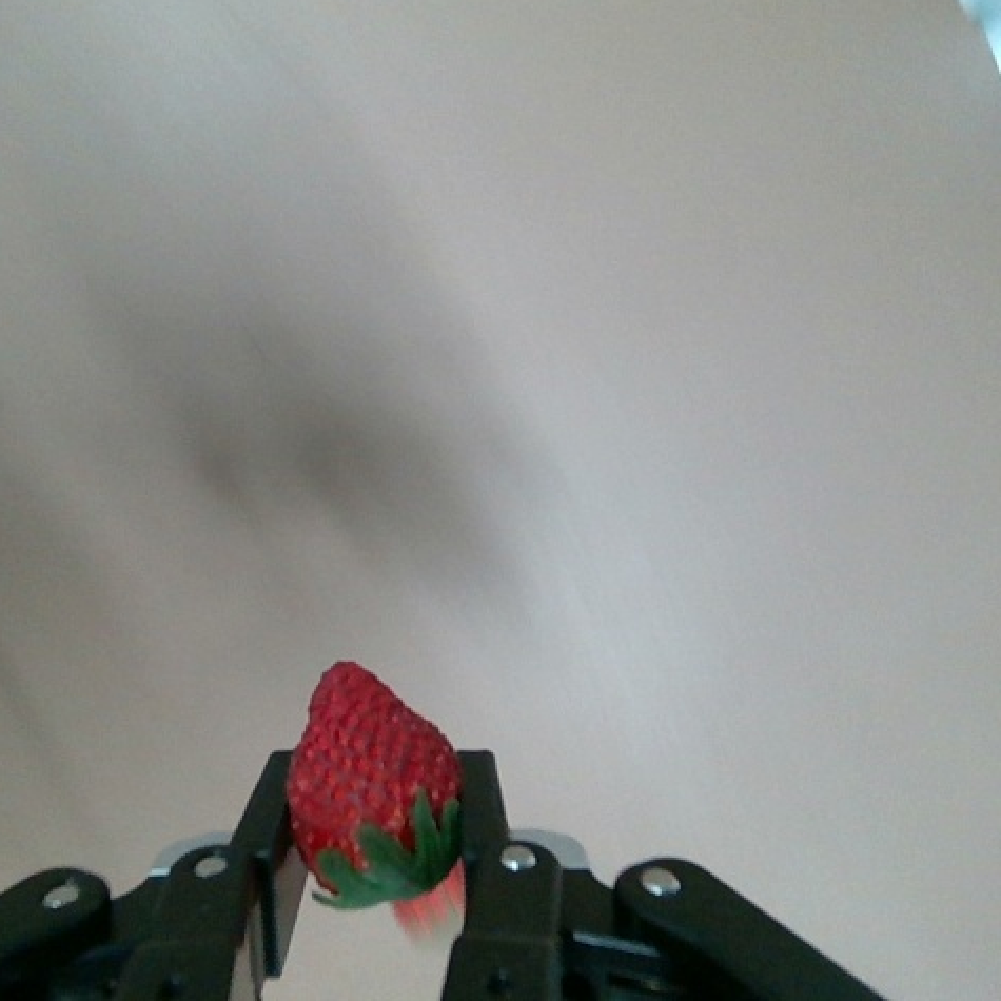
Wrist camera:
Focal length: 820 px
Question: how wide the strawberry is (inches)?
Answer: Around 1 inch

